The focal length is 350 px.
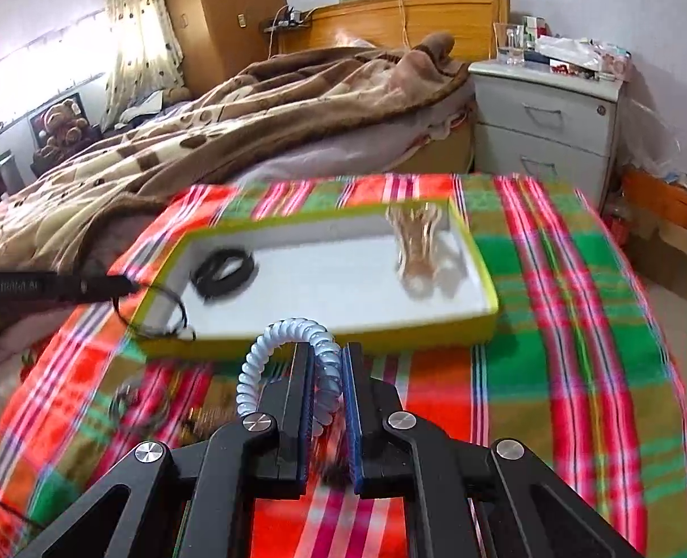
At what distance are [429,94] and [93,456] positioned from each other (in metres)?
0.894

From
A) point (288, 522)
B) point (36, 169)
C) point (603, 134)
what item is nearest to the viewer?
point (288, 522)

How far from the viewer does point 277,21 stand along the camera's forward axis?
157.6 cm

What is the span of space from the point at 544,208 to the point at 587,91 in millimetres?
523

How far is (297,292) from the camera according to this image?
29.3 centimetres

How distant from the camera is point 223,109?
101.8 cm

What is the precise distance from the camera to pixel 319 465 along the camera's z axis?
18.0 centimetres

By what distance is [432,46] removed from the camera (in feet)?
2.667

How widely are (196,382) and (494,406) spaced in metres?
0.206

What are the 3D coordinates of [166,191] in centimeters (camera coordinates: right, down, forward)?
(-32.3, -16.0, 56.9)

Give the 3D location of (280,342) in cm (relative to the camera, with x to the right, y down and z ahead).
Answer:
(-2.6, 2.6, 14.2)

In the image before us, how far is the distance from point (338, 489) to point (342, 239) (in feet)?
0.760

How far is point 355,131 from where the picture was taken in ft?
2.189

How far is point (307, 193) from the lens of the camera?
42.6 cm

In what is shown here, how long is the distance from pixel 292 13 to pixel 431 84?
1328 millimetres

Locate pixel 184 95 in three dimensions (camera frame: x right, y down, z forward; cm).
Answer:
(-110.9, -129.2, 202.9)

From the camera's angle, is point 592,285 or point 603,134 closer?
point 592,285

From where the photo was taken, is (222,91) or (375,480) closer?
(375,480)

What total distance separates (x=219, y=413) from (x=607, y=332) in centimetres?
28.3

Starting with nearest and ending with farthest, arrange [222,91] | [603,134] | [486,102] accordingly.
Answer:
1. [603,134]
2. [486,102]
3. [222,91]

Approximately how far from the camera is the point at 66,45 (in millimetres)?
1441

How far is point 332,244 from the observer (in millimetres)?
337
